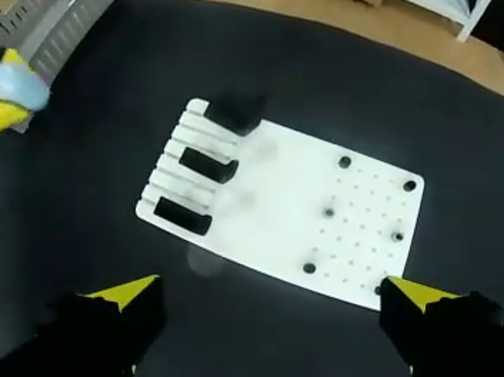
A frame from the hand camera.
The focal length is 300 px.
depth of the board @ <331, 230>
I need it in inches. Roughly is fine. Estimated at 12 in.
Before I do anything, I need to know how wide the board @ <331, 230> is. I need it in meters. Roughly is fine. The board @ <331, 230>: about 0.16 m.
